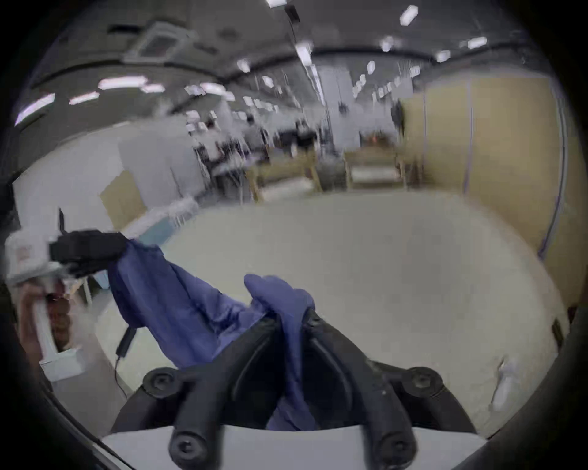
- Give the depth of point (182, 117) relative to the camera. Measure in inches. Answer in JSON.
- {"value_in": 189.1}
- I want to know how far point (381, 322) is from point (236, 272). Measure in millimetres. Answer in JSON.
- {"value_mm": 490}
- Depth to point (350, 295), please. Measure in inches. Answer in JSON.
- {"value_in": 17.3}
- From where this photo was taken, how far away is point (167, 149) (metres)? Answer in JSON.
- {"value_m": 3.070}
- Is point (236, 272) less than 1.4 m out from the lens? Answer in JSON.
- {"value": true}
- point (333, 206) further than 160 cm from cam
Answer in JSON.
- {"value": false}
